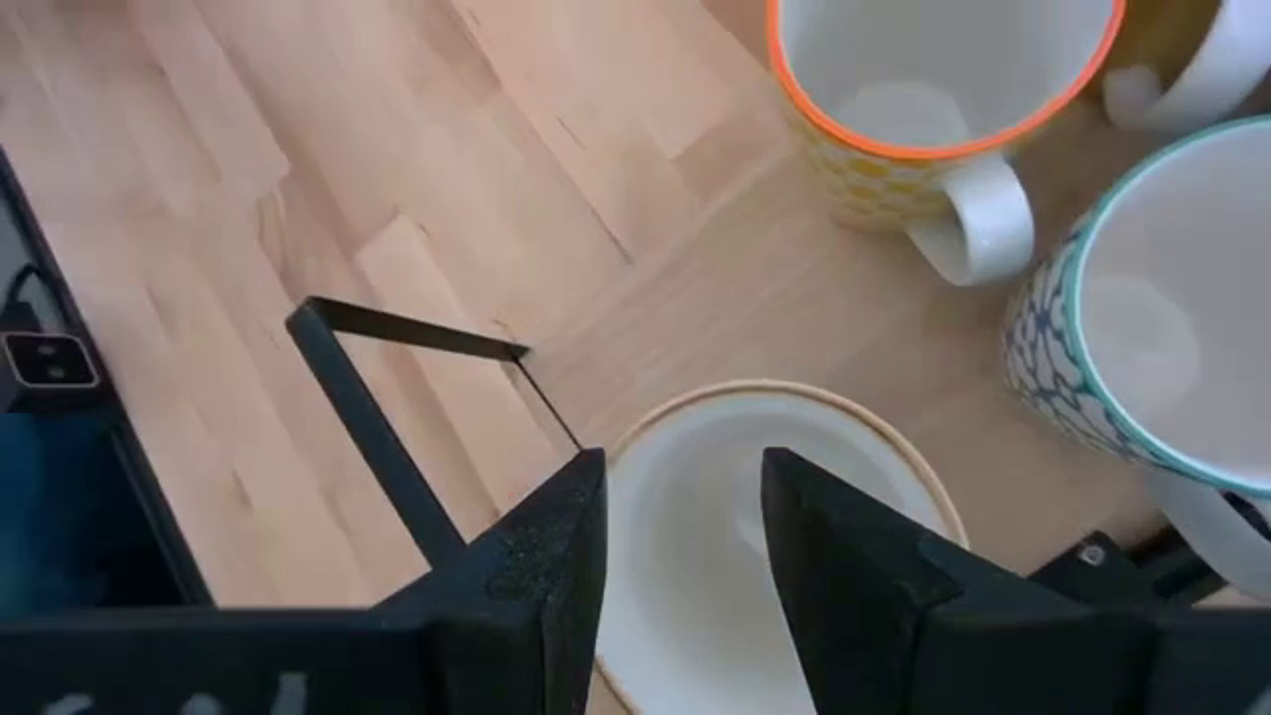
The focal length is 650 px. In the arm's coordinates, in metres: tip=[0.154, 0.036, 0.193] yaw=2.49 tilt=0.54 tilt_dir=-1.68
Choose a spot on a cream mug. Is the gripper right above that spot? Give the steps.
Cream mug: at (696, 646)
Spot straight below the gripper: (784, 443)
Error right in the image ≈ -0.012 m
Error up in the image ≈ -0.048 m
Image right, in the arm's axes = (cos(yaw), sin(yaw)) = (cos(2.49), sin(2.49)) = (-0.795, 0.606)
Image up, in the arm's axes = (-sin(yaw), cos(yaw)) = (-0.606, -0.795)
Move = error right × image right + error up × image up = -0.012 × (-0.795, 0.606) + (-0.048) × (-0.606, -0.795) = (0.039, 0.031) m
Goal = tip + move = (0.154, 0.036) + (0.039, 0.031) = (0.193, 0.067) m
Distance to move = √(0.039² + 0.031²) = 0.050 m
Lined up (within 0.02 m)? 0.050 ≥ 0.02, so no
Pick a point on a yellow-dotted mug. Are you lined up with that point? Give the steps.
Yellow-dotted mug: at (924, 80)
Spot straight below the gripper: (784, 443)
Error right in the image ≈ 0.062 m
Error up in the image ≈ 0.147 m
Image right, in the arm's axes = (cos(yaw), sin(yaw)) = (cos(2.49), sin(2.49)) = (-0.795, 0.606)
Image up, in the arm's axes = (-sin(yaw), cos(yaw)) = (-0.606, -0.795)
Move = error right × image right + error up × image up = 0.062 × (-0.795, 0.606) + 0.147 × (-0.606, -0.795) = (-0.138, -0.079) m
Goal = tip + move = (0.154, 0.036) + (-0.138, -0.079) = (0.016, -0.043) m
Distance to move = √((-0.138)² + (-0.079)²) = 0.159 m
Lined up (within 0.02 m)? 0.159 ≥ 0.02, so no
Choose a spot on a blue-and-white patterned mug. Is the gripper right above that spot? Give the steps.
Blue-and-white patterned mug: at (1136, 338)
Spot straight below the gripper: (784, 443)
Error right in the image ≈ 0.130 m
Error up in the image ≈ 0.040 m
Image right, in the arm's axes = (cos(yaw), sin(yaw)) = (cos(2.49), sin(2.49)) = (-0.795, 0.606)
Image up, in the arm's axes = (-sin(yaw), cos(yaw)) = (-0.606, -0.795)
Move = error right × image right + error up × image up = 0.130 × (-0.795, 0.606) + 0.040 × (-0.606, -0.795) = (-0.128, 0.047) m
Goal = tip + move = (0.154, 0.036) + (-0.128, 0.047) = (0.026, 0.083) m
Distance to move = √((-0.128)² + 0.047²) = 0.136 m
Lined up (within 0.02 m)? 0.136 ≥ 0.02, so no
